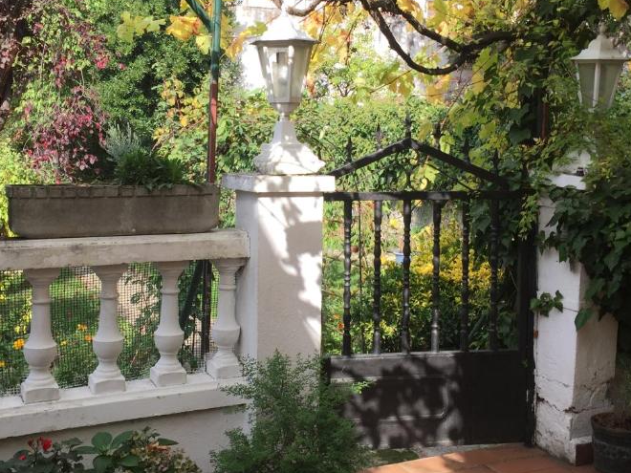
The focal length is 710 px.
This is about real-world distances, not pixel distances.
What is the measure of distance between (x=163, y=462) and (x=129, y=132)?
67.2 inches

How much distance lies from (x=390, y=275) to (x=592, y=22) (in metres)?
2.23

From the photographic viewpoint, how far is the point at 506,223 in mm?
3997

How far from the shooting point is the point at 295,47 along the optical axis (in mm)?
3149

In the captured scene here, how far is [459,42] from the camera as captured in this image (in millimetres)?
4114

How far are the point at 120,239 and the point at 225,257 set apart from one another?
18.0 inches

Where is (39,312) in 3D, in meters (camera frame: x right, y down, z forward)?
(-1.08, 0.30, 2.76)

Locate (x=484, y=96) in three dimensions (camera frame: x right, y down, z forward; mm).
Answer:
(979, -818, 4148)

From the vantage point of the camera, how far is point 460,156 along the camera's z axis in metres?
5.17

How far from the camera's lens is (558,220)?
3.63 meters

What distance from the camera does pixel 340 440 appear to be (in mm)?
2790

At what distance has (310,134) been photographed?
6.58m

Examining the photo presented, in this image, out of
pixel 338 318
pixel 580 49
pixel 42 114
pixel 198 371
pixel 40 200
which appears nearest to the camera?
pixel 40 200

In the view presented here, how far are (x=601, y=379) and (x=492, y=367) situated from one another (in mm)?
545

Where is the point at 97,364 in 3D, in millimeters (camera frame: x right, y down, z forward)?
(-997, 583, 3253)

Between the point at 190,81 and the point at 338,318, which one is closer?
the point at 338,318

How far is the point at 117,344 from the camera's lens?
290 cm

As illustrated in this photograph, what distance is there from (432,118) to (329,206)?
5.35ft

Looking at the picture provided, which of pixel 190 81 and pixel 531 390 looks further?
pixel 190 81

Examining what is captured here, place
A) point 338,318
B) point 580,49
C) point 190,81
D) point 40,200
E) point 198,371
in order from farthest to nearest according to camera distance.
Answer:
point 190,81 > point 338,318 > point 580,49 > point 198,371 > point 40,200

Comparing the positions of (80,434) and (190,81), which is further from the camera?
(190,81)

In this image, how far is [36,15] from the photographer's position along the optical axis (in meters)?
8.20

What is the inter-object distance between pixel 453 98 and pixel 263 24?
4.09ft
